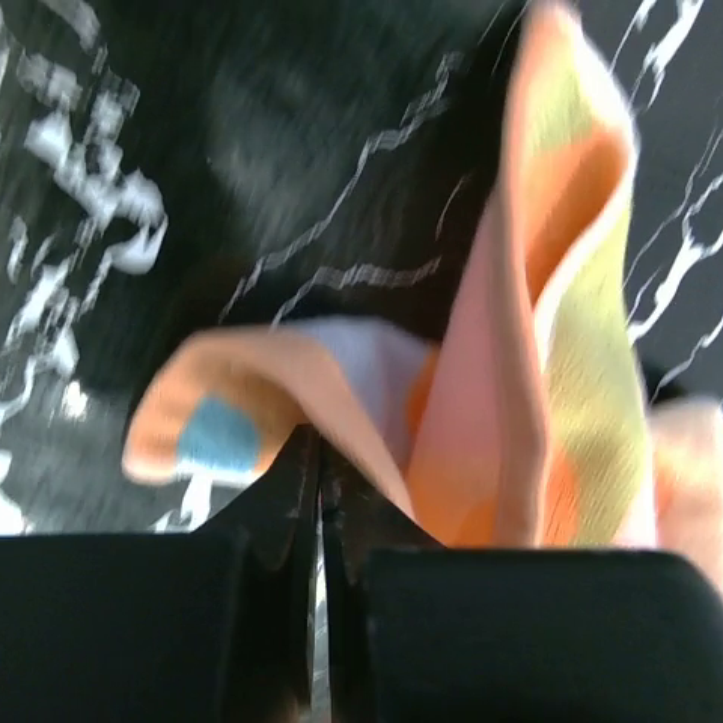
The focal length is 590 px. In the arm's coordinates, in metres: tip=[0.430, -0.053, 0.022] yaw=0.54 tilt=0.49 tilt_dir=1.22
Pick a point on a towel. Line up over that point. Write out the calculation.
Towel: at (512, 433)
Where the gripper would land: (306, 419)
Error right in the picture: about 0.036 m
Error up in the picture: about 0.012 m (as if seen from straight overhead; perspective puts the point's pixel below the landing spot)
Picture right, in the arm's axes = (cos(yaw), sin(yaw)) = (cos(0.54), sin(0.54)) = (0.858, 0.514)
Picture up, in the arm's axes = (-sin(yaw), cos(yaw)) = (-0.514, 0.858)
Move = error right * picture right + error up * picture up = 0.036 * (0.858, 0.514) + 0.012 * (-0.514, 0.858) = (0.025, 0.029) m
Goal = tip + move = (0.430, -0.053) + (0.025, 0.029) = (0.455, -0.024) m
Distance to move = sqrt(0.025^2 + 0.029^2) = 0.038 m
Lined up before the move (within 0.02 m)? 0.038 >= 0.02, so no
